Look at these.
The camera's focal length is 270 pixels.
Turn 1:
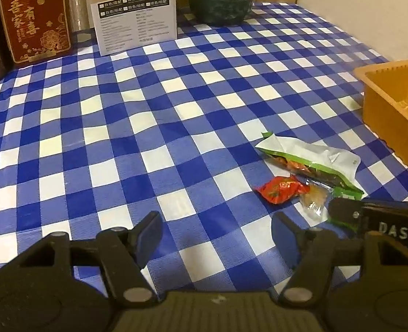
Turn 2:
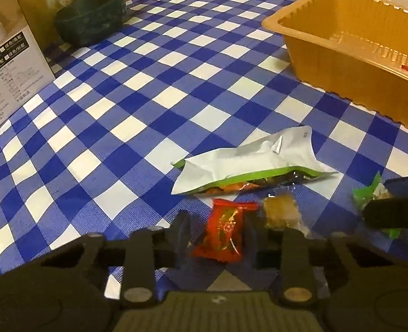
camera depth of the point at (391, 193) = 0.144 metres
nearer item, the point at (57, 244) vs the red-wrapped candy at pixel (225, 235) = The red-wrapped candy at pixel (225, 235)
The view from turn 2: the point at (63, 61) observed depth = 0.363 metres
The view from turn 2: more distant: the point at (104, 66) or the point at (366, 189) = The point at (104, 66)
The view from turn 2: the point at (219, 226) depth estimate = 0.149 metres
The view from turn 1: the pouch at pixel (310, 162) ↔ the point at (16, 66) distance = 0.456 metres
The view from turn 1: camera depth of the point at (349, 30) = 0.509 metres
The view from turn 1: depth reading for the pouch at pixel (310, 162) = 0.237 metres
